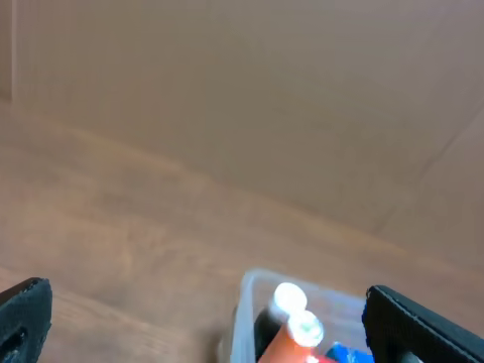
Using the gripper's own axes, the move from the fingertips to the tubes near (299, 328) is 69 mm right, 131 mm down and 99 mm forward.
